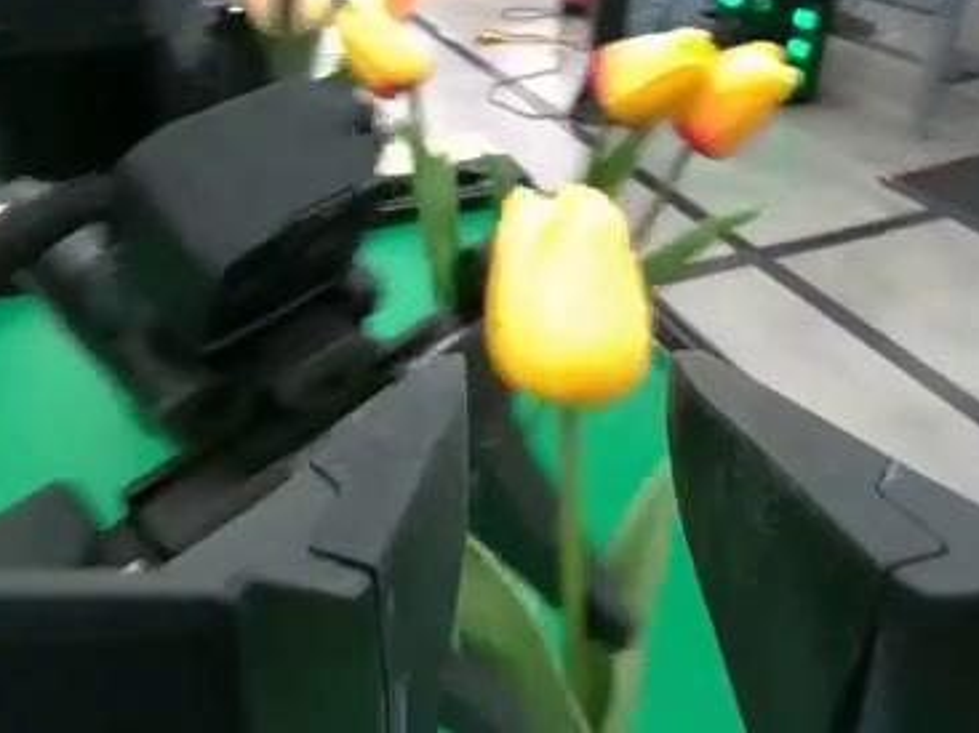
Question: If the arm drove the camera straight at either of the orange-tipped tulip located at <756, 81> or the yellow tulip located at <566, 283> at the same speed, which would leave more time to stop before impact?
Answer: the orange-tipped tulip

Question: If the photo were rotated 180 degrees, which side of the leaf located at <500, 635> would the orange-tipped tulip located at <756, 81> be on, left or right?
Answer: left

Question: If I exchange the positions of the orange-tipped tulip located at <756, 81> and the yellow tulip located at <566, 283>, which way does the orange-tipped tulip located at <756, 81> travel in this photo, right or left?
Answer: left

Question: Does the orange-tipped tulip located at <756, 81> fail to be farther from the camera than the leaf?
Answer: no

